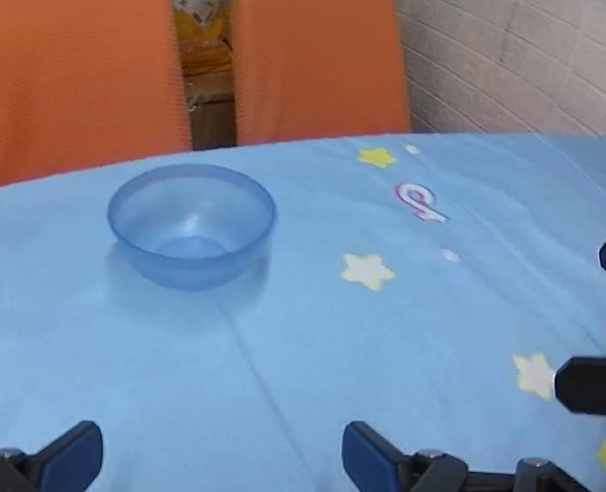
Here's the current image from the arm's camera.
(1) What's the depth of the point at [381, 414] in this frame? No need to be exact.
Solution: about 24 cm
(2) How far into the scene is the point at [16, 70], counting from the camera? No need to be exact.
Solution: about 62 cm
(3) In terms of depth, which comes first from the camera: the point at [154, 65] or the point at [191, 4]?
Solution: the point at [154, 65]
